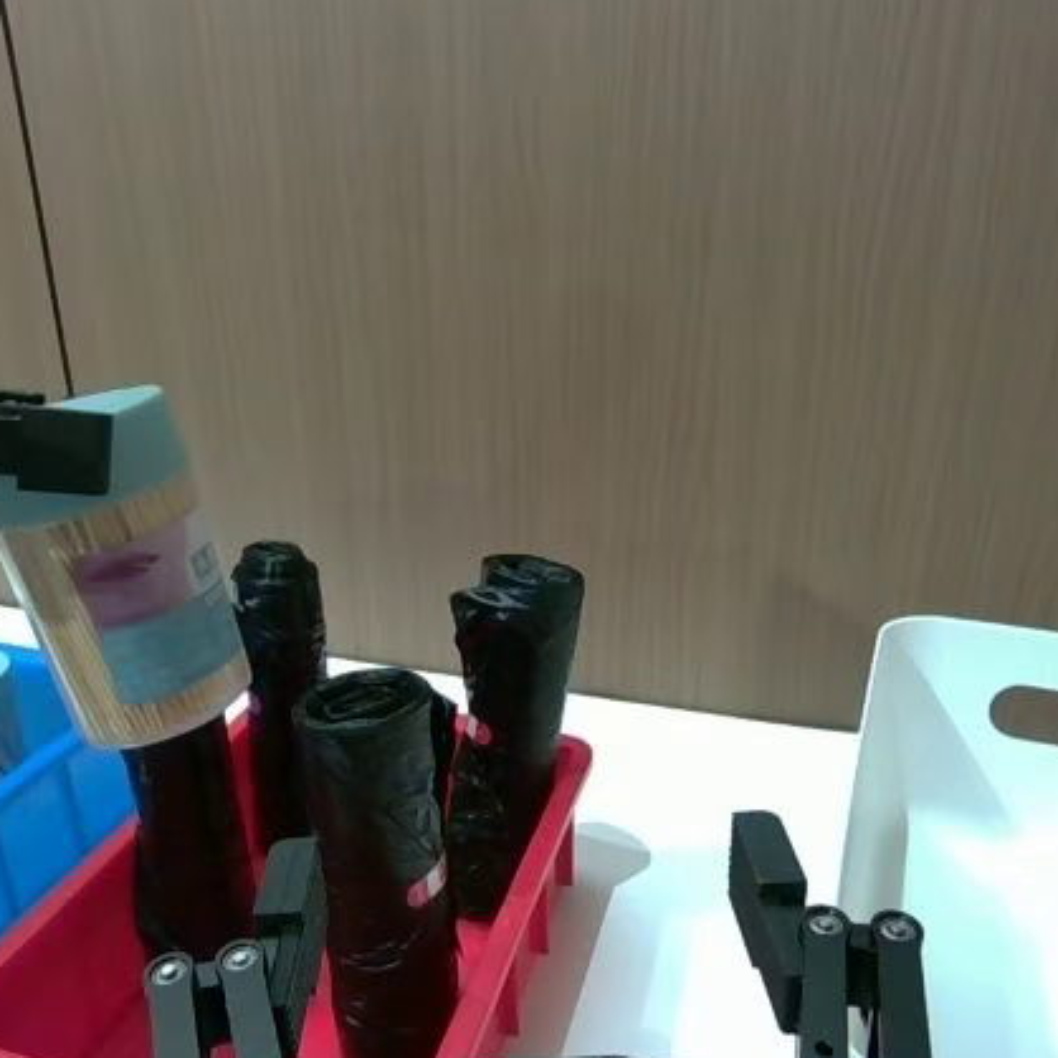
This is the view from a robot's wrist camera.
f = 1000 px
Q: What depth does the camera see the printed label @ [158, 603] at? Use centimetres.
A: 24
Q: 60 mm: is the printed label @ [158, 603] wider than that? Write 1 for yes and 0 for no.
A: 0
